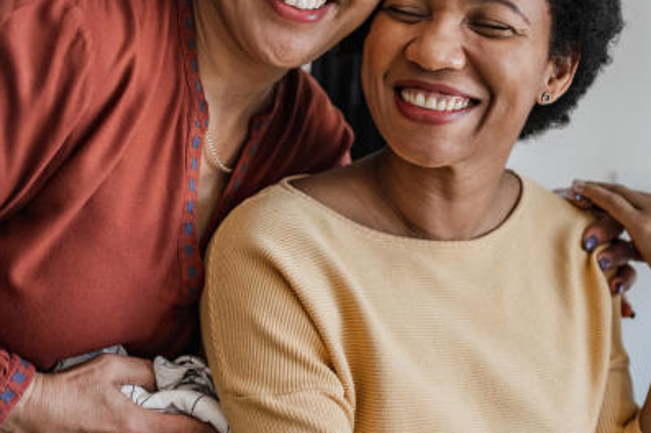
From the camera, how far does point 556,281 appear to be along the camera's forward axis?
152cm

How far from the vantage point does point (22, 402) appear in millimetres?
1343

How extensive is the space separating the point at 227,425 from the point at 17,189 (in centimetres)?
30

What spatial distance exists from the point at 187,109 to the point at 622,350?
58cm

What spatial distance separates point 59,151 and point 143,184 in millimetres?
88

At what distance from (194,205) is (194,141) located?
0.21ft

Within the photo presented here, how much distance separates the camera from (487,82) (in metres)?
1.42

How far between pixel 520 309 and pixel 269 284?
1.00ft

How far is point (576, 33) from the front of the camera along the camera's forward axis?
1522 mm

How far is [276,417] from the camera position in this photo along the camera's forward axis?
1.25 meters

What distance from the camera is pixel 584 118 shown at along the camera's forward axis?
7.22ft

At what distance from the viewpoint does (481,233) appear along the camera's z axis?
4.94 ft

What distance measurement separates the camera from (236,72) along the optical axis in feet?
4.67

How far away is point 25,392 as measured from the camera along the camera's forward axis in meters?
1.34

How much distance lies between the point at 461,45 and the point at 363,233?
0.22 m

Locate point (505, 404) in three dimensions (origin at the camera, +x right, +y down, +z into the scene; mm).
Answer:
(189, 197, 1422)

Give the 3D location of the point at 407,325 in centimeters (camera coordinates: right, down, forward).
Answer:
(8, 11, 140)

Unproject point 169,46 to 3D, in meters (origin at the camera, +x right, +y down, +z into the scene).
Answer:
(-0.15, -0.17, 1.40)
